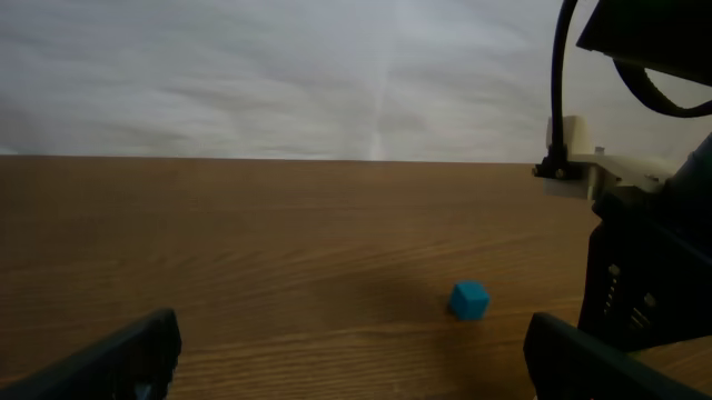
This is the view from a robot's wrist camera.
[INFO] distance from camera to the small blue cube at pixel 468,299: 34.9 cm
